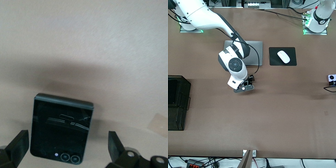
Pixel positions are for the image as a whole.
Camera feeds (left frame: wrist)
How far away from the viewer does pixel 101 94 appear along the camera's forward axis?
171 millimetres

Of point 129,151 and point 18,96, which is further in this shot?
point 18,96

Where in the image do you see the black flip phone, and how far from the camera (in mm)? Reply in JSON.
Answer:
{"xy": [61, 129], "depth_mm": 164}

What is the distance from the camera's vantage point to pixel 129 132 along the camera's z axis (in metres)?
0.179

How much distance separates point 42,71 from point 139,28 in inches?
4.90

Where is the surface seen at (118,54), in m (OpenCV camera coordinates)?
(0.040, -0.034, 0.161)

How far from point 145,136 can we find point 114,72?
0.095m

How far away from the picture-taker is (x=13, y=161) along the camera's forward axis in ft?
0.366

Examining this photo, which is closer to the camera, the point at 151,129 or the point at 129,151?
the point at 129,151

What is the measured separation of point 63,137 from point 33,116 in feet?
0.146

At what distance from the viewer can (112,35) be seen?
157 mm

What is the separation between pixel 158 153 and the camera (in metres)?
0.183

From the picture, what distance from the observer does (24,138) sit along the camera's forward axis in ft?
0.448

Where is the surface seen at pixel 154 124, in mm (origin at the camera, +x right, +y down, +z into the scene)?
(90, 52, 176)

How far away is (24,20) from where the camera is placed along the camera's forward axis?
157 mm

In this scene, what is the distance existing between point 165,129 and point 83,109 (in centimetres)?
11.1

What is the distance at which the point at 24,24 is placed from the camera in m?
0.157
